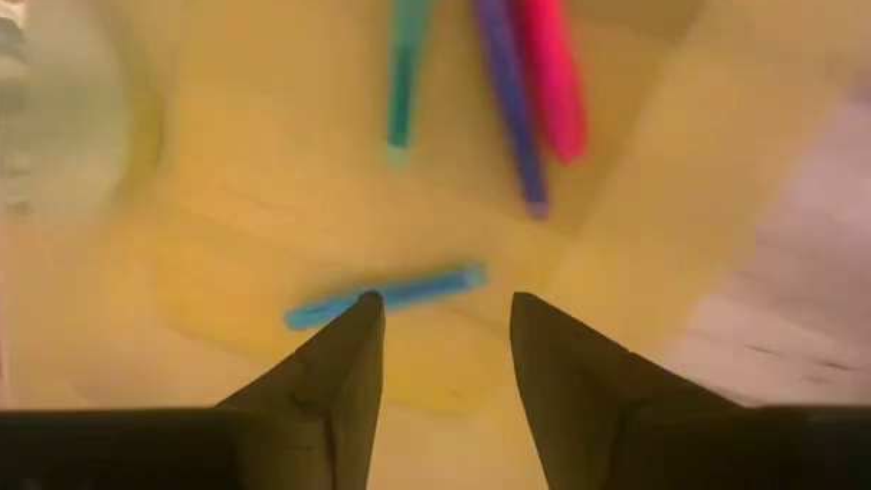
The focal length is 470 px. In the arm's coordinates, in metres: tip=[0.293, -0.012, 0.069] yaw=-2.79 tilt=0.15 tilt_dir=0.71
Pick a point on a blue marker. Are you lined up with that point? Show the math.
Blue marker: pixel (405, 294)
Spot straight below the gripper: (462, 199)
Gap right in the image: about -0.022 m
Gap up in the image: about -0.042 m
Image right, in the arm's axes = (cos(yaw), sin(yaw)) = (cos(-2.79), sin(-2.79)) = (-0.939, -0.344)
Image up, in the arm's axes = (-sin(yaw), cos(yaw)) = (0.344, -0.939)
Move = gap right * image right + gap up * image up = -0.022 * (-0.939, -0.344) + (-0.042) * (0.344, -0.939) = (0.006, 0.047) m
Goal = tip + move = (0.293, -0.012) + (0.006, 0.047) = (0.299, 0.035) m
Length of the move = sqrt(0.006^2 + 0.047^2) = 0.047 m
Lined up (within 0.02 m)? 0.047 >= 0.02, so no
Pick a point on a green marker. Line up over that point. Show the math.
Green marker: pixel (405, 41)
Spot straight below the gripper: (462, 199)
Gap right in the image: about -0.023 m
Gap up in the image: about 0.057 m
Image right, in the arm's axes = (cos(yaw), sin(yaw)) = (cos(-2.79), sin(-2.79)) = (-0.939, -0.344)
Image up, in the arm's axes = (-sin(yaw), cos(yaw)) = (0.344, -0.939)
Move = gap right * image right + gap up * image up = -0.023 * (-0.939, -0.344) + 0.057 * (0.344, -0.939) = (0.041, -0.046) m
Goal = tip + move = (0.293, -0.012) + (0.041, -0.046) = (0.334, -0.058) m
Length of the move = sqrt(0.041^2 + (-0.046)^2) = 0.062 m
Already lined up (within 0.02 m)? 0.062 >= 0.02, so no
